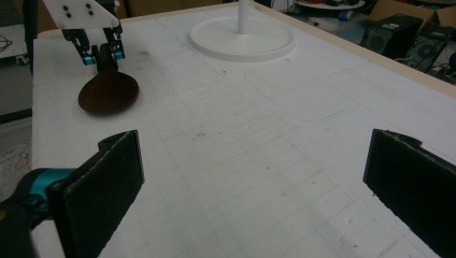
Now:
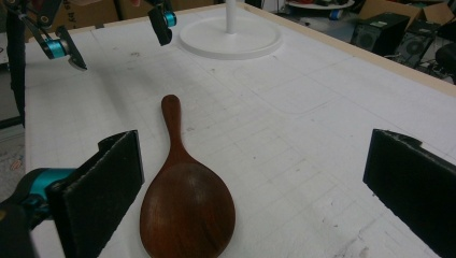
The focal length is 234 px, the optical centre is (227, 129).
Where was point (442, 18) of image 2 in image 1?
[455, 21]
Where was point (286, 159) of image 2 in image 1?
[301, 170]
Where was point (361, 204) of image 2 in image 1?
[382, 223]
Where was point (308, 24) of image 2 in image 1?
[316, 24]
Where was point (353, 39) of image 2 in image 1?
[363, 41]
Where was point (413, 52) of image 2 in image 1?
[425, 55]
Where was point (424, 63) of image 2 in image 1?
[435, 68]
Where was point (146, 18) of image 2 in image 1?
[156, 16]
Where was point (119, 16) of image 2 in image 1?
[128, 13]
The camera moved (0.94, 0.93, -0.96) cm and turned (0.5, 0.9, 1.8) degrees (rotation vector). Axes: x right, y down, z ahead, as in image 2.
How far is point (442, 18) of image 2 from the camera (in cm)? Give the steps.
Match in image 1: (455, 21)
Lens distortion: small
With the camera's turn undone = (455, 21) rotated by (-0.5, -0.9, -1.8) degrees = (444, 18)
Parallax in x = 444 - 442 = 2 px, too small to triangulate
Depth ~ 191.2 cm
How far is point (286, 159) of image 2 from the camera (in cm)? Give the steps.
Match in image 1: (301, 170)
Lens distortion: small
With the camera's turn undone = (301, 170) rotated by (-0.5, -0.9, -1.8) degrees = (298, 170)
Parallax in x = 298 - 286 = 12 px
Pixels from centre = 298 - 227 = 71 px
Depth = (focal length * move right - pixels from centre * move ahead) / parallax = (234 * 0.94 - 71 * (-0.96)) / 12 = (219.96 - (-68.16)) / 12 = 288.12 / 12 = 24.0 cm
